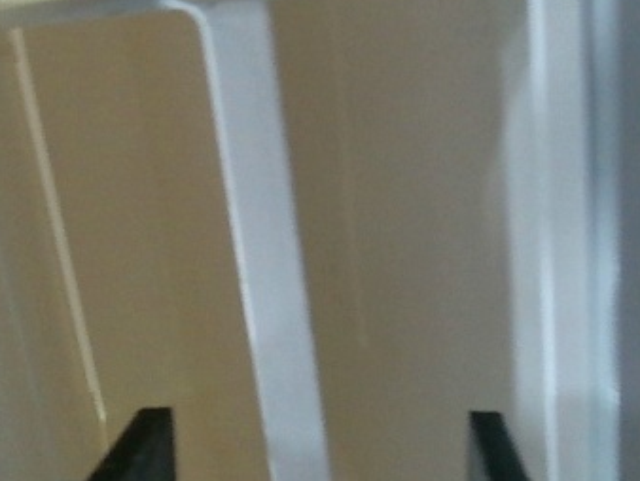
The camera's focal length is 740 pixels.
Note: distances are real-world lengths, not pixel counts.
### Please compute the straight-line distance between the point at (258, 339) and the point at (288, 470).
Around 1.2 in, point to point.

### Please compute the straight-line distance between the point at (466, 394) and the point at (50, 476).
Around 5.0 in, point to point.

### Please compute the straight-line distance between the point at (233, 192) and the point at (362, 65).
Around 5.6 in, point to point.

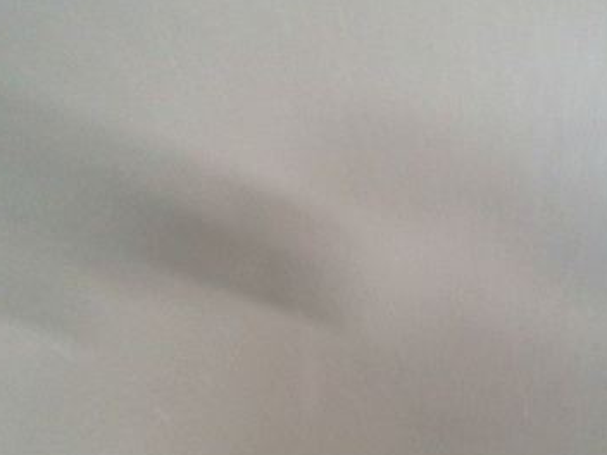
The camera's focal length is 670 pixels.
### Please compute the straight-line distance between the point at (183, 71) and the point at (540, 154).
Around 4.8 in, point to point.

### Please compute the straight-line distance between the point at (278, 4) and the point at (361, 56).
Around 1.2 in, point to point.

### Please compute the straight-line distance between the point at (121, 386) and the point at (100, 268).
Around 1.9 in, point to point.

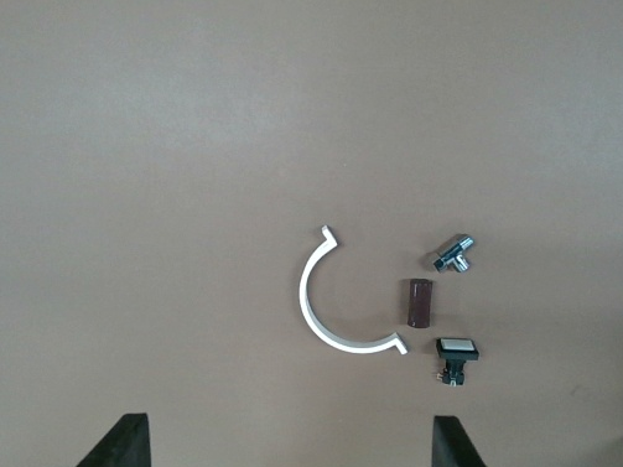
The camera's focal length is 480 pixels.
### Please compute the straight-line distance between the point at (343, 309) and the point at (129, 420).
Around 20.4 in, point to point.

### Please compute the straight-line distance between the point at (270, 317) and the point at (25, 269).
Around 13.9 in, point to point.

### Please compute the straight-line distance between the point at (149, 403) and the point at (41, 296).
Around 8.5 in, point to point.

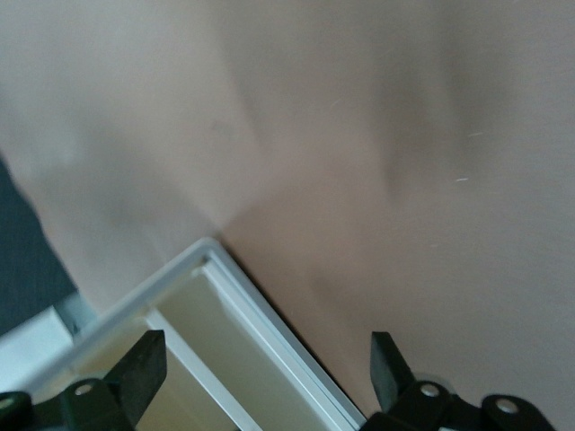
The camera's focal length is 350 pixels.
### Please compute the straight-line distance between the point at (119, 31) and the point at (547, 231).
Around 12.9 in, point to point.

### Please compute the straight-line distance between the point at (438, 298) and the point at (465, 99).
Around 5.1 in, point to point.

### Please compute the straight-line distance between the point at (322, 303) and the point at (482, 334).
Around 4.8 in, point to point.

